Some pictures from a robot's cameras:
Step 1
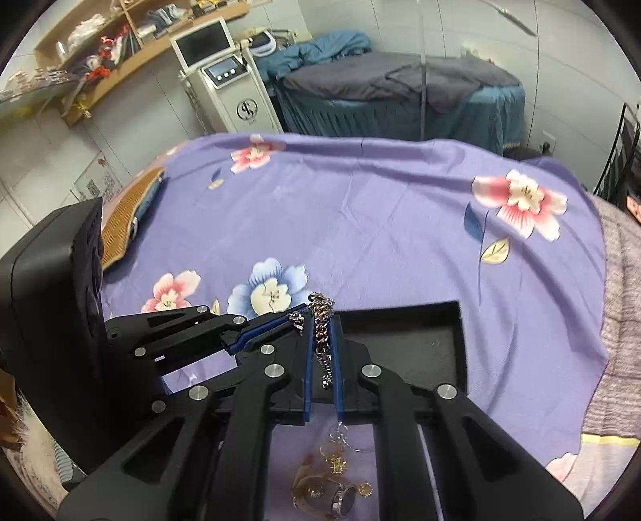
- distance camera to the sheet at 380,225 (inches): 13.8
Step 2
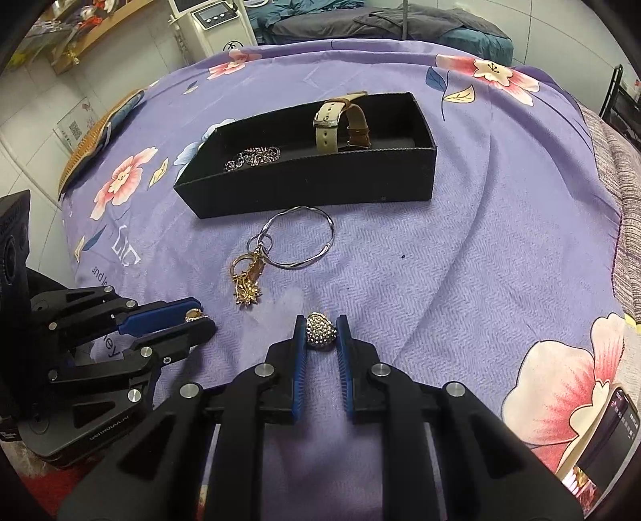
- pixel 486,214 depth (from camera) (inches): 4.9
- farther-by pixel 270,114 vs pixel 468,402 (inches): 5.6
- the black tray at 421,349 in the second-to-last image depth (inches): 9.0
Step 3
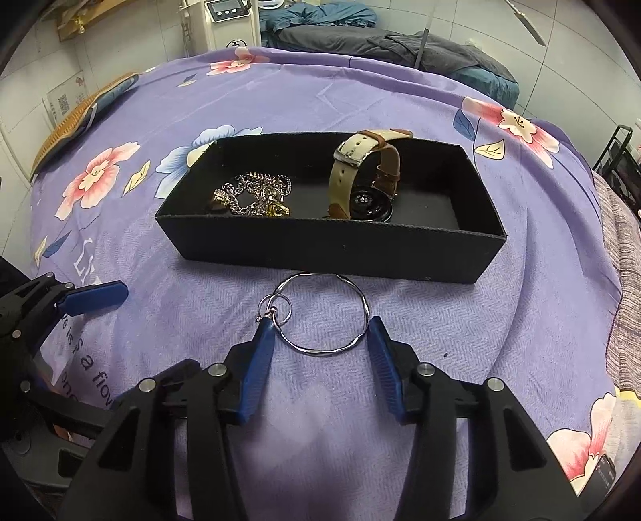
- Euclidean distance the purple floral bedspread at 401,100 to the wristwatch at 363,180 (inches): 8.2
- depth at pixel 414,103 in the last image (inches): 10.9
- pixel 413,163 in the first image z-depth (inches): 15.4
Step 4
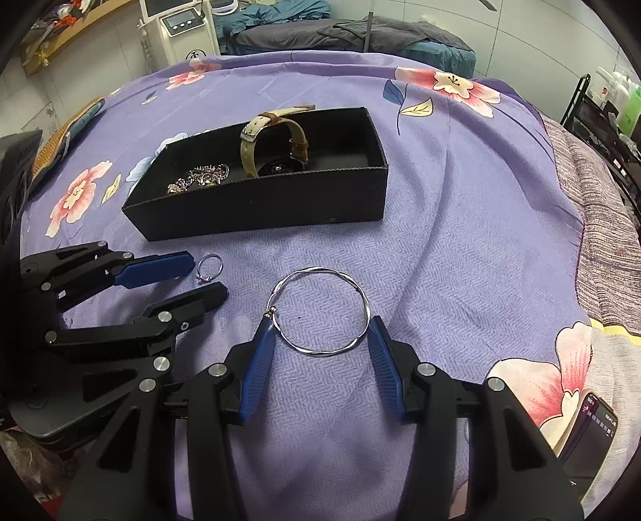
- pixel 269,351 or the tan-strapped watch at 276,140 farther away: tan-strapped watch at 276,140
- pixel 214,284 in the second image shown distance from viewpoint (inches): 6.3
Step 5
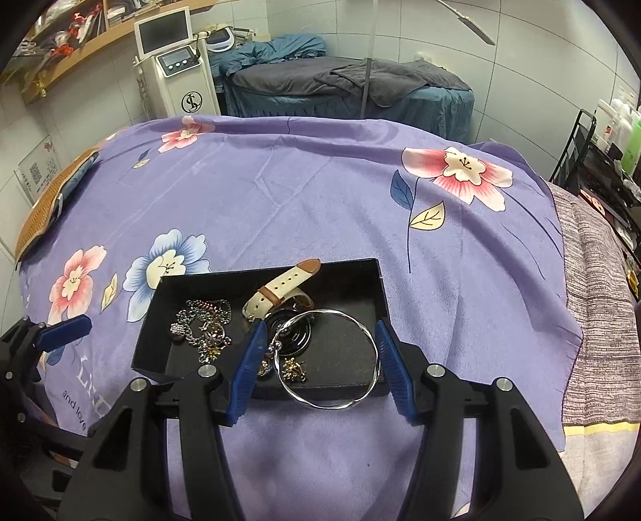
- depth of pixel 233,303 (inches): 8.5
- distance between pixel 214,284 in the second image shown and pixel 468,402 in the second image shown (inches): 6.3
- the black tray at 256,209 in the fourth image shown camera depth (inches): 5.9
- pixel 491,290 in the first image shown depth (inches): 9.0
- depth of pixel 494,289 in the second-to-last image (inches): 4.6
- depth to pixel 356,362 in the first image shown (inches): 3.4
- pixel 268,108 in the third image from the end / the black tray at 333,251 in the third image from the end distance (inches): 10.6
